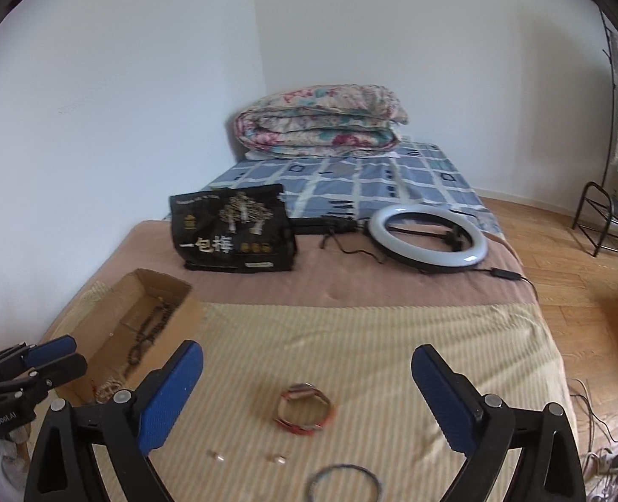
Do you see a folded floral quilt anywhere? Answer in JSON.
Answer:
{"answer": true}
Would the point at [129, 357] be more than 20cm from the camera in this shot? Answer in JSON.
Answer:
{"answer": true}
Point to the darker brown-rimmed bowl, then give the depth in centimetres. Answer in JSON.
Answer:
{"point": null, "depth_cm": null}
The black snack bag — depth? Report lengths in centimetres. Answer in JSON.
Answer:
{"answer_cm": 45.1}
